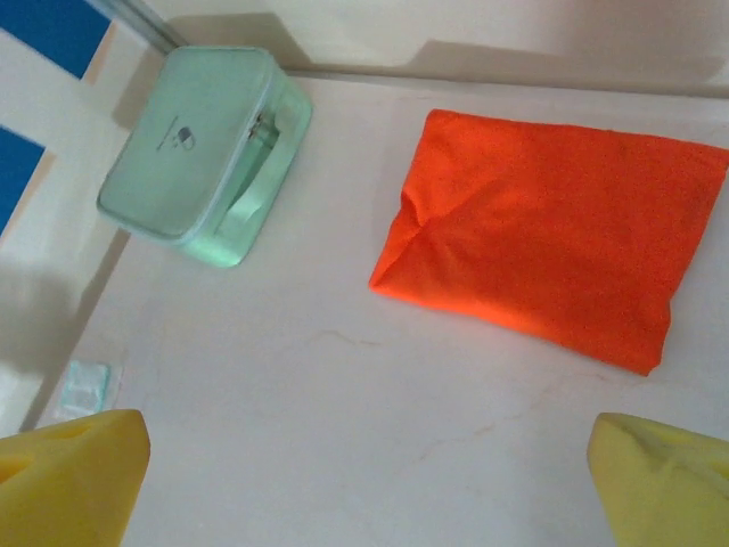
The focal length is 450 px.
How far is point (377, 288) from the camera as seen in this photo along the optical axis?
1.445ft

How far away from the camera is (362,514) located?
1.305ft

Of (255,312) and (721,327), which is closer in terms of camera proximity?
(721,327)

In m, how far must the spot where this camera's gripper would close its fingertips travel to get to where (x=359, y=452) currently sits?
0.349

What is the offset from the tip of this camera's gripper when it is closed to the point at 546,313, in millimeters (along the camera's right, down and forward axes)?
(140, -3, 249)

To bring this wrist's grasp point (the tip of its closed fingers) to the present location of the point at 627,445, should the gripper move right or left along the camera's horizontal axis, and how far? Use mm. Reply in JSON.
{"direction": "right", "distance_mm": 47}

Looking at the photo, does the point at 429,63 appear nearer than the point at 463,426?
No

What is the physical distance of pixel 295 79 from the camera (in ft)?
2.024

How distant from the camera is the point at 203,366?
538mm

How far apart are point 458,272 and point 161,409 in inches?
15.97

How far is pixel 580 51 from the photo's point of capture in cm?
39.7

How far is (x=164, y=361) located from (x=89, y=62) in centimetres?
44.3

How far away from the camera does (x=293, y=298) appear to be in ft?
1.659

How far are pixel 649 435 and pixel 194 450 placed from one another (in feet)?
1.714

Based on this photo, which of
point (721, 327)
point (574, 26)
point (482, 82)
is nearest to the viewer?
point (721, 327)

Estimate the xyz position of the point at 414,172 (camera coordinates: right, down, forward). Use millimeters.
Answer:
(50, -98, 435)

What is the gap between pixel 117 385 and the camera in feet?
1.967

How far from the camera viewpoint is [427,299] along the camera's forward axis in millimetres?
406

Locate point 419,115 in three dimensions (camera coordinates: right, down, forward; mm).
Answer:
(64, -176, 498)

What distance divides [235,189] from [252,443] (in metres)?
0.278

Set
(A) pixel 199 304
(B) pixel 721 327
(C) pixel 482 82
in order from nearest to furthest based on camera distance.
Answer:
(B) pixel 721 327, (C) pixel 482 82, (A) pixel 199 304

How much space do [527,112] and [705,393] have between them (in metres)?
0.286

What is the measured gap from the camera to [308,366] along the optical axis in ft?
1.542

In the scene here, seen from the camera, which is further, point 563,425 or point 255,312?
point 255,312

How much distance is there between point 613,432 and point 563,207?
0.315 meters

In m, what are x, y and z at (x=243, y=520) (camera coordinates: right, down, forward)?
(-0.121, 0.251, 0.451)

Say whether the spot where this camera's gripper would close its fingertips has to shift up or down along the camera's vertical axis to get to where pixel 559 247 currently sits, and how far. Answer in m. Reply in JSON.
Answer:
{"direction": "up", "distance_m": 0.054}
